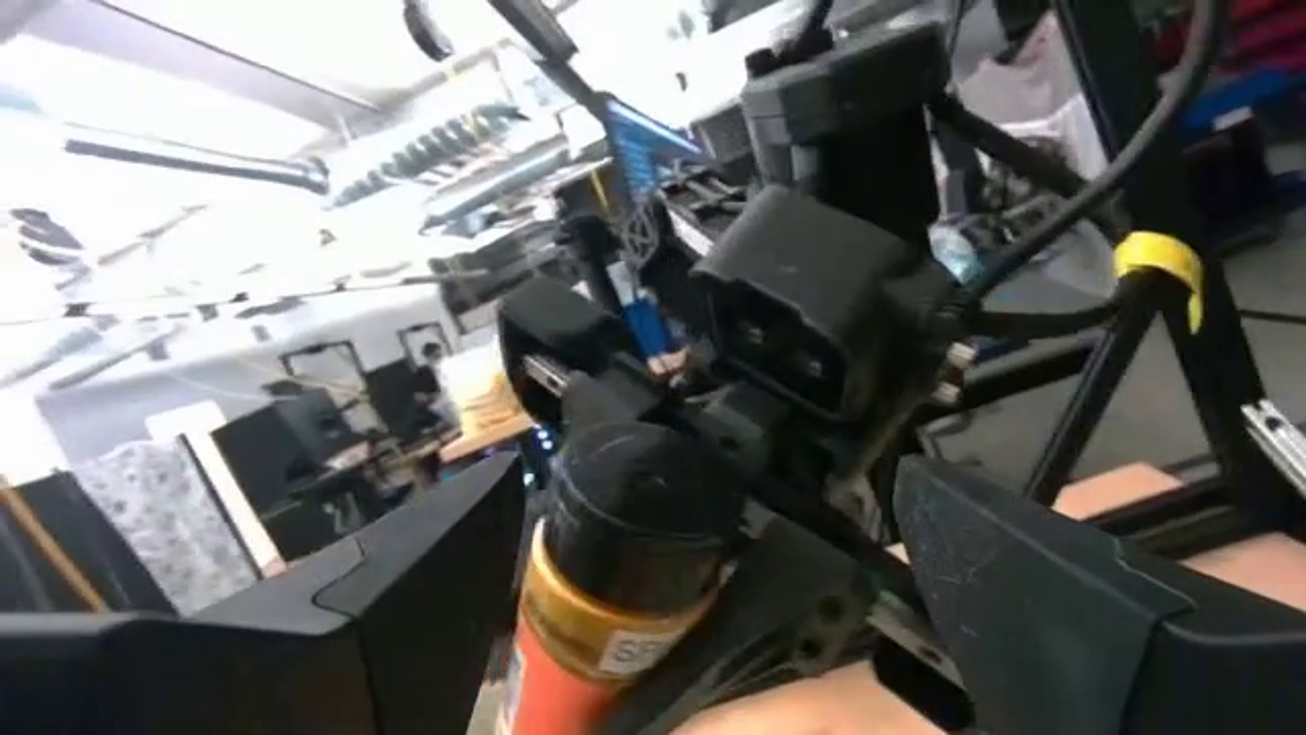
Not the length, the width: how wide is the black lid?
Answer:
4 cm
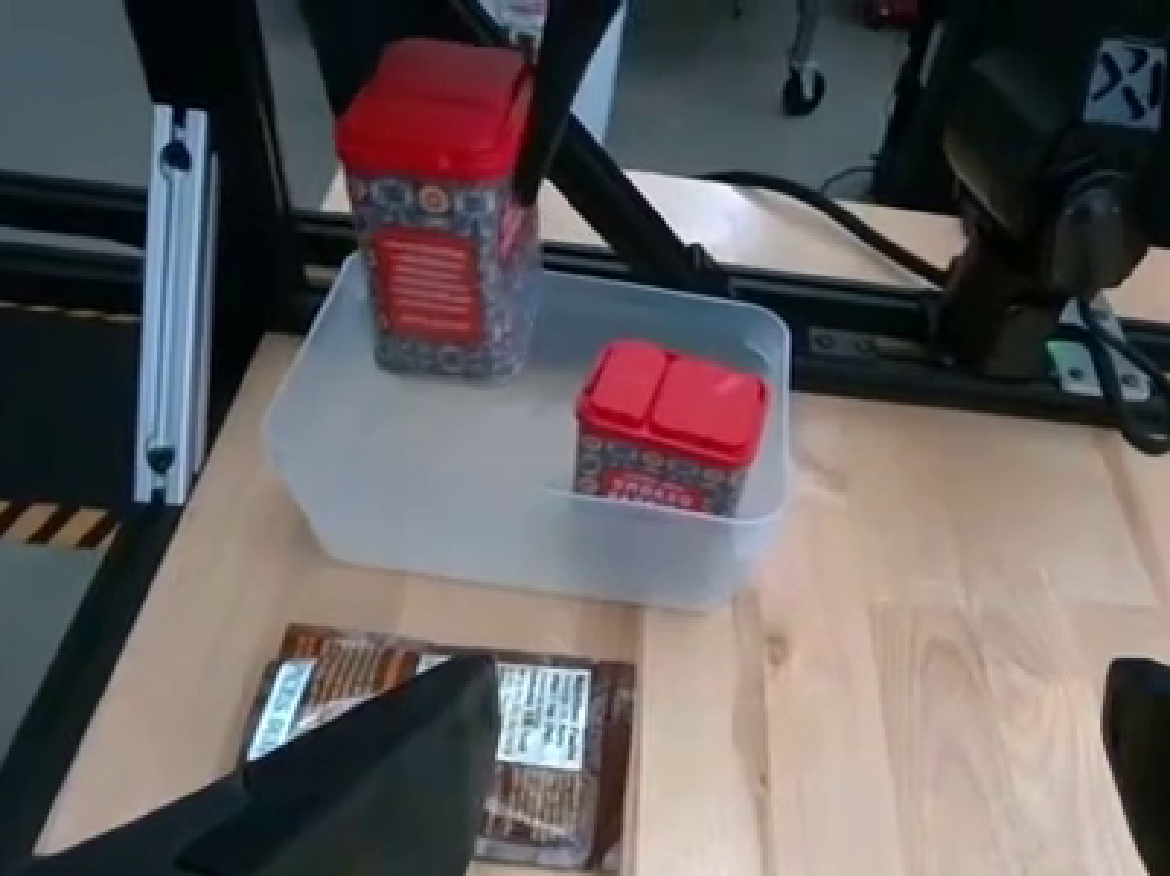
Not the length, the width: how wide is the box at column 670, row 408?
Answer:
7 cm
